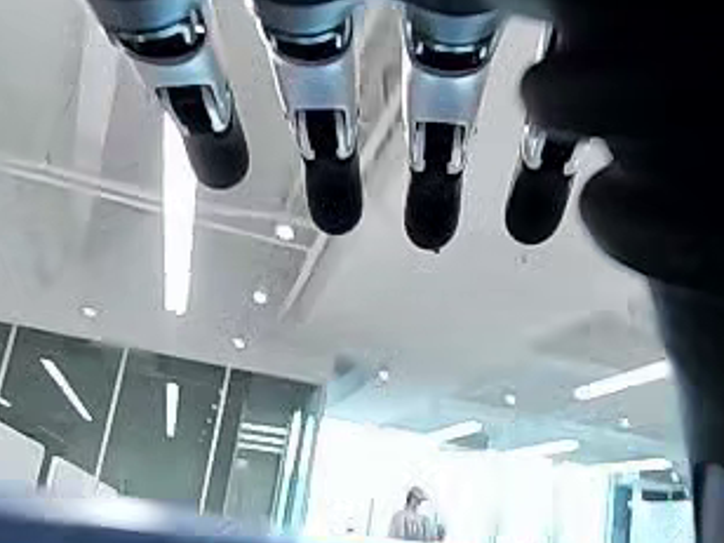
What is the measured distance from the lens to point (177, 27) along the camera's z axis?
4.62 inches

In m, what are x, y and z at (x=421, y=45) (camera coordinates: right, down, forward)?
(0.010, -0.038, 0.134)

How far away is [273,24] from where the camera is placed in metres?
0.129

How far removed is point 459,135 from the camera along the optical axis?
16.8cm

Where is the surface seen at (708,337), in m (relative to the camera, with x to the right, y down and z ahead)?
(0.034, 0.006, 0.070)

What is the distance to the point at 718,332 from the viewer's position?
68 mm

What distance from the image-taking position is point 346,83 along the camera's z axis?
0.167 m

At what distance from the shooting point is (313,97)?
167mm

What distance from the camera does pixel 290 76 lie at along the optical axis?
0.158 meters

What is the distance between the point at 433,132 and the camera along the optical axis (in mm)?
167

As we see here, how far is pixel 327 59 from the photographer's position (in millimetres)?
148
